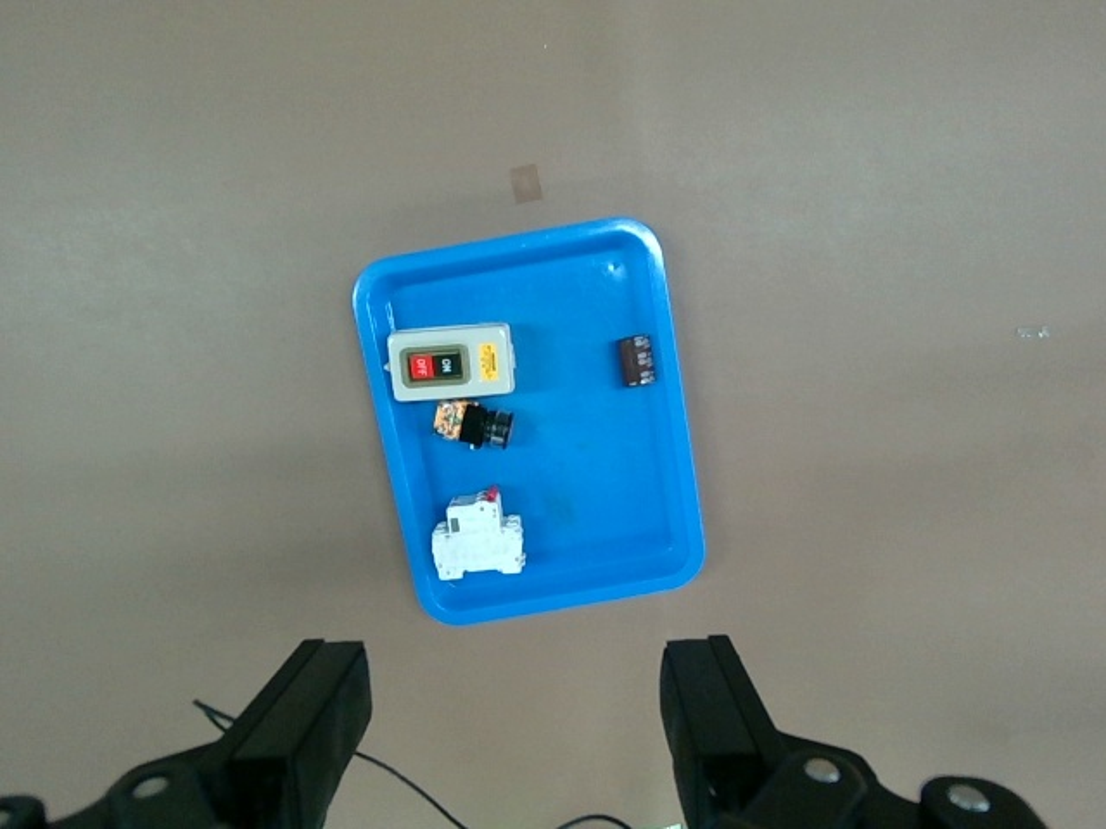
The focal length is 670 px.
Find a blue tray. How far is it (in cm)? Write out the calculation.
Position in the image: (597, 467)
Edge pixels: (500, 239), (564, 606)
Span in pixels = √((564 - 500)² + (606 - 239)²) = 373 px
True span ≈ 33.2 cm
Depth = focal length · true span / span in pixels = 670 · 33.2 / 373 = 59.6 cm
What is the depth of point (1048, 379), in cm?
61.1
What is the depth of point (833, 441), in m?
0.619
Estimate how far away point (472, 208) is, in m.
0.579
